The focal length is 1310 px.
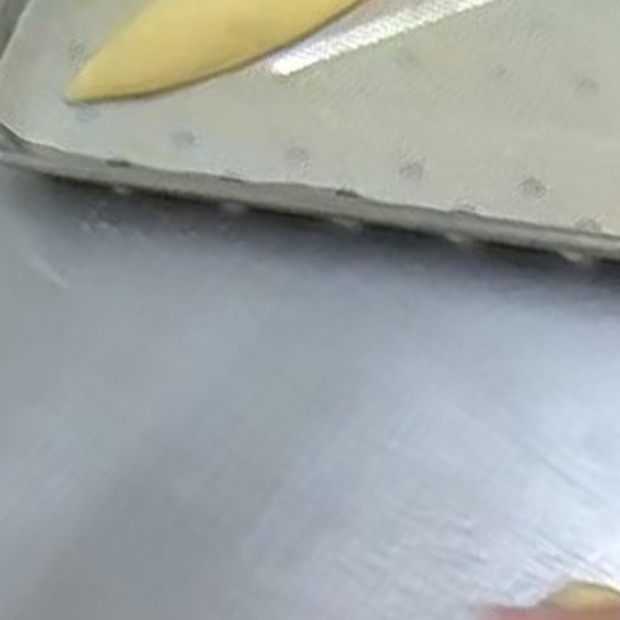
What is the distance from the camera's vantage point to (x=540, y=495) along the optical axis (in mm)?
442

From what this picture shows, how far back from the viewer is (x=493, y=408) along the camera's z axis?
1.489 feet

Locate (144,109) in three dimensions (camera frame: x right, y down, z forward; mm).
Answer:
(-65, -79, 513)

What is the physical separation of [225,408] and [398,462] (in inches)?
2.48

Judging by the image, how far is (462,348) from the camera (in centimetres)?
46.3

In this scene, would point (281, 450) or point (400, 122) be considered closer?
point (281, 450)

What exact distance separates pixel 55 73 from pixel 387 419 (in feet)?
0.644

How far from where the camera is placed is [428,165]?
490 mm

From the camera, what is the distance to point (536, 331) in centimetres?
46.5

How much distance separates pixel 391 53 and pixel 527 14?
59mm

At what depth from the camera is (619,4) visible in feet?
1.717

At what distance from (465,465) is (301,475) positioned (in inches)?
2.20

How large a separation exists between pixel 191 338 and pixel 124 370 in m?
0.026

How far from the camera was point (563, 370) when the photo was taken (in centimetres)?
45.7

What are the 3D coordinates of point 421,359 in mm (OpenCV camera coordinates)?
(39, 17, 462)

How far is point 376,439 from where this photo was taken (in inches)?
17.84

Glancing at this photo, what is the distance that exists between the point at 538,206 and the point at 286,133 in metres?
0.101

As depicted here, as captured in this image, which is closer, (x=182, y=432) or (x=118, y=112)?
(x=182, y=432)

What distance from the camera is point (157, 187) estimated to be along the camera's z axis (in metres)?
0.496

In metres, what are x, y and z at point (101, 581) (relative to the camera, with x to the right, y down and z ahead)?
(-0.068, 0.088, 0.437)
